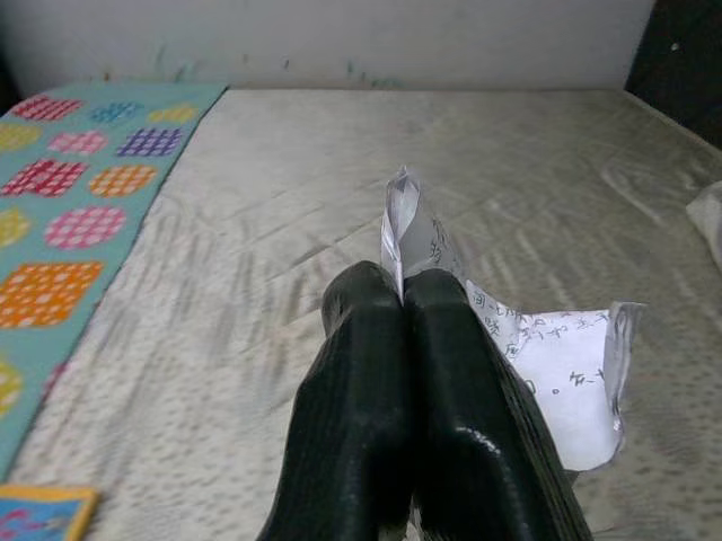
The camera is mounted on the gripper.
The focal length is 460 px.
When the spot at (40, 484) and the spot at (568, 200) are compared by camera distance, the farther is the spot at (568, 200).
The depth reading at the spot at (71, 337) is 58.1 centimetres.
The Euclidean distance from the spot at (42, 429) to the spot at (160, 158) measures 62.6 centimetres.
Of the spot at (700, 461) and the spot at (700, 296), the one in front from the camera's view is the spot at (700, 461).
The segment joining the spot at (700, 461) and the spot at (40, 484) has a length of 65.3 centimetres.
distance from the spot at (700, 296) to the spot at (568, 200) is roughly 28.2 centimetres
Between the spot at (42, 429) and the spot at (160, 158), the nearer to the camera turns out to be the spot at (42, 429).
